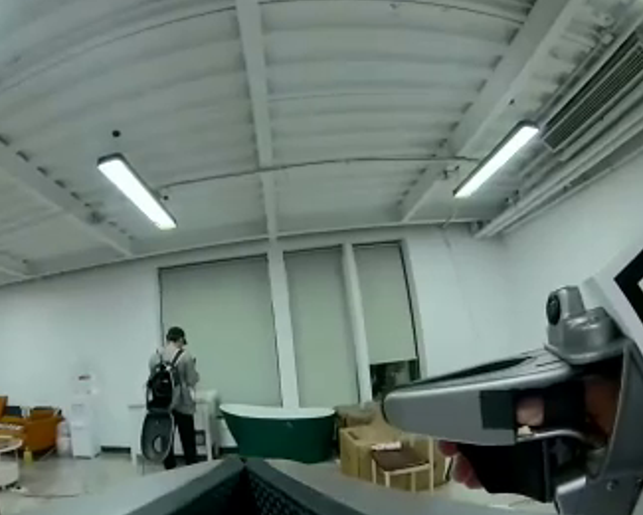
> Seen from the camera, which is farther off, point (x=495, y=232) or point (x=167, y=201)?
point (x=495, y=232)
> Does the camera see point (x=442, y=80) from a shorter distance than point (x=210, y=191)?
yes
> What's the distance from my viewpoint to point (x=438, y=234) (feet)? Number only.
14
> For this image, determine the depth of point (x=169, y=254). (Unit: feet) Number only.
12
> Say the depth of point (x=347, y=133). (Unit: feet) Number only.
8
